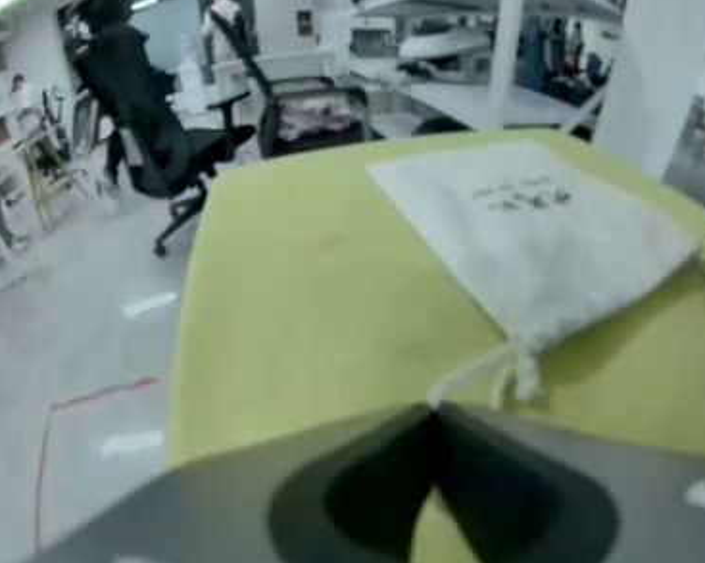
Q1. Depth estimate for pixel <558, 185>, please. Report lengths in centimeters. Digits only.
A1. 24.5

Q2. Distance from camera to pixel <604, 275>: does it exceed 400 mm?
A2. No

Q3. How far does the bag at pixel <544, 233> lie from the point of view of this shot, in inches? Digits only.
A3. 7.6

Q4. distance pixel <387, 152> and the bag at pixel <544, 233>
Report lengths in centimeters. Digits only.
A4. 23.8

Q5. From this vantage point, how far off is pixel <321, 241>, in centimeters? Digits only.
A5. 24.0

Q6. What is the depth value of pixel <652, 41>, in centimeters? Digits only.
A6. 36.5

